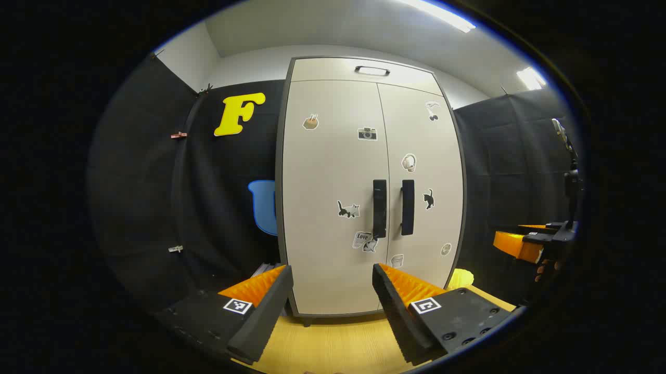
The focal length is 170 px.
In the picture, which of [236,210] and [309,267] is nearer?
[309,267]

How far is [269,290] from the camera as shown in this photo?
3.71 inches

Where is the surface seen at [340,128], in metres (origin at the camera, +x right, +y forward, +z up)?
(0.021, 0.380, 0.169)

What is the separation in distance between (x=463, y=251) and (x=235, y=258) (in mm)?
1307

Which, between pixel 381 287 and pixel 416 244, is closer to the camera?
pixel 381 287

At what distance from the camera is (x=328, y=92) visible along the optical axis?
38.2 cm

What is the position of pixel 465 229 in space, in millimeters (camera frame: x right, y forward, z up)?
(745, 683, -253)

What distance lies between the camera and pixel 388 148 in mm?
382

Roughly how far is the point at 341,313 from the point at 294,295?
0.532 ft

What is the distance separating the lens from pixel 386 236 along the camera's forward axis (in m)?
0.378

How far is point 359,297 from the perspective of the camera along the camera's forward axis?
1.234 feet

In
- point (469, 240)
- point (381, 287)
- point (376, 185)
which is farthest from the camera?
point (469, 240)

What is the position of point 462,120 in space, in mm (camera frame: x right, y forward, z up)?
(787, 690, 472)

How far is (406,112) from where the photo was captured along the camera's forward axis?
15.20 inches

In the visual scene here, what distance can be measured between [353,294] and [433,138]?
547 millimetres

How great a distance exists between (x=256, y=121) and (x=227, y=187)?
1.391 ft

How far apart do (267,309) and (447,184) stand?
48.8 cm

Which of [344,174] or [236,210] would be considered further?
[236,210]

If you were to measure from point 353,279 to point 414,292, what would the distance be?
347mm

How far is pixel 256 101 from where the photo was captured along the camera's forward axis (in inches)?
29.30

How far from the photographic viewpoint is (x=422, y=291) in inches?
3.23

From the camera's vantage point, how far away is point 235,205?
73.5 centimetres

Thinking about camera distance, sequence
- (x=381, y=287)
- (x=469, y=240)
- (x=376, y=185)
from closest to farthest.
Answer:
(x=381, y=287)
(x=376, y=185)
(x=469, y=240)
